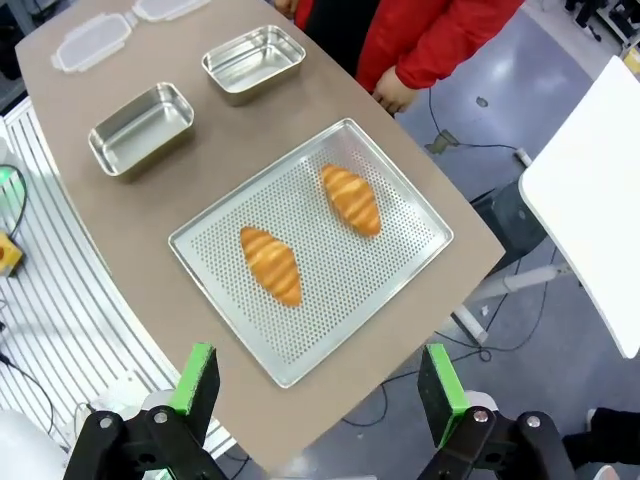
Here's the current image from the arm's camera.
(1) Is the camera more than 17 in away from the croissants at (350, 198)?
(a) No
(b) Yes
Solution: b
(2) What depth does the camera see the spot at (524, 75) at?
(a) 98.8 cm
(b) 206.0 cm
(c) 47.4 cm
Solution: b
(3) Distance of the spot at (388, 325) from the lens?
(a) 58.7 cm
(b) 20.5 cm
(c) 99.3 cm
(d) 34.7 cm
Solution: a
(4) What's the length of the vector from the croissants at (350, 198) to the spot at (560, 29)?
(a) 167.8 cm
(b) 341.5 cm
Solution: b
